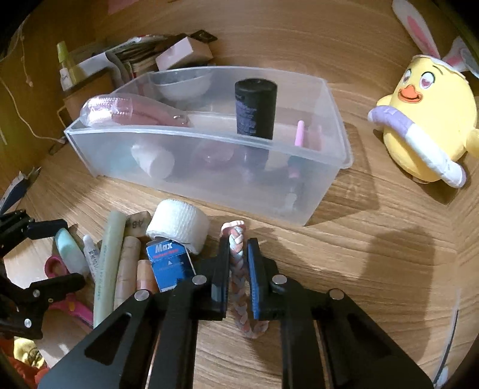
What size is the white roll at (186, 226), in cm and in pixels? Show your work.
True size ≈ 3.7 cm
Edges: (153, 215), (207, 234)
Size in pixels = √((207 − 153)² + (234 − 215)²) = 57 px
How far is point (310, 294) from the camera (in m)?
0.069
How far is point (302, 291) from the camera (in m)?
0.067
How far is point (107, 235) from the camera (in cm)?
11.2
